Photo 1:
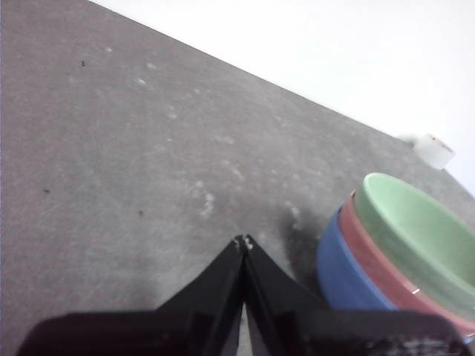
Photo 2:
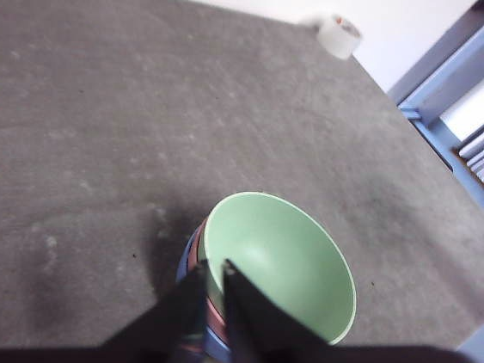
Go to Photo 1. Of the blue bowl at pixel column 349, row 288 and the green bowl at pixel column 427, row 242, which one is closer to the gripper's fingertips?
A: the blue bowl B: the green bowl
A

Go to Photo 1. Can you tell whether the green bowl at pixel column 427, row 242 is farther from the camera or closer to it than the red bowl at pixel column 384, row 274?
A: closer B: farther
B

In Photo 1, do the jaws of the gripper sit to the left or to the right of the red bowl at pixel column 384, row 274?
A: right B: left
B

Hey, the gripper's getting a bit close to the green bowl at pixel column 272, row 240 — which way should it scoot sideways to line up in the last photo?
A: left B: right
B

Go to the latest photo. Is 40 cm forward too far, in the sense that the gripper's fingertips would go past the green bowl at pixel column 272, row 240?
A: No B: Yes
B

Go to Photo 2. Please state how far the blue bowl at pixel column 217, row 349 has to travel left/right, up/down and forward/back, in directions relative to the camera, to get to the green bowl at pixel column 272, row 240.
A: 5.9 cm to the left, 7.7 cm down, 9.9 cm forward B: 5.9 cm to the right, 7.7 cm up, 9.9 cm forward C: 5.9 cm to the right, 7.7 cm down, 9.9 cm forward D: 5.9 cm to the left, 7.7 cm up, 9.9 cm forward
B

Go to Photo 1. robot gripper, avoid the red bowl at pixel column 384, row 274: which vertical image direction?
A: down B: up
B

